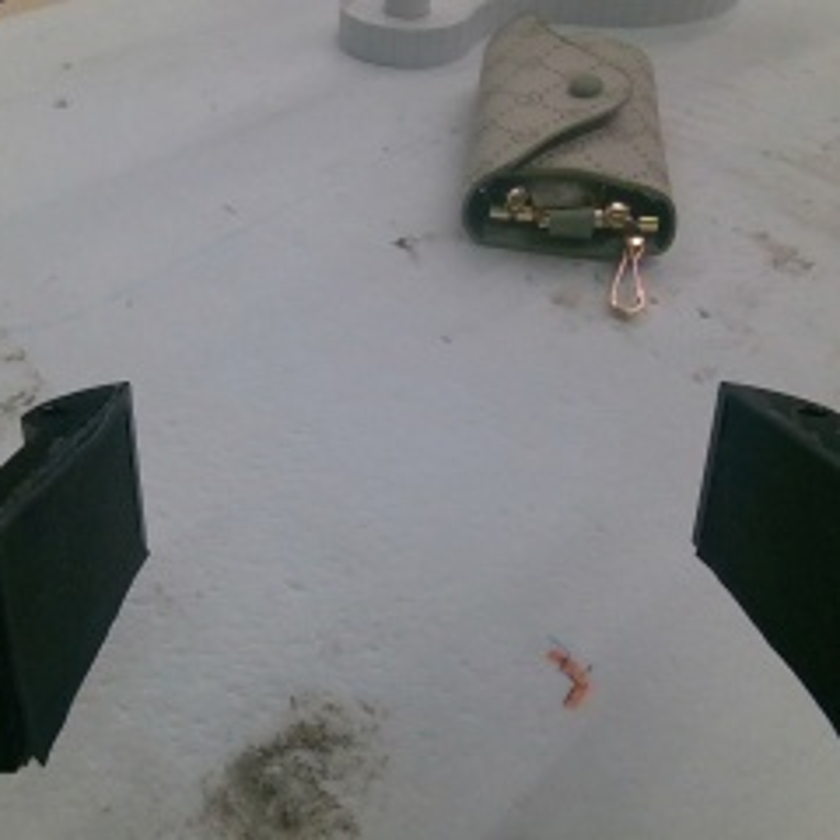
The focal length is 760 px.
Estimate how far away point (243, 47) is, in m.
0.33
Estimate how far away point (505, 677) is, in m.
0.14
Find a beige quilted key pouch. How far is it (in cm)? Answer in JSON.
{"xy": [568, 166], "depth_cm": 21.6}
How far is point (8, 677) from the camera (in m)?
0.07
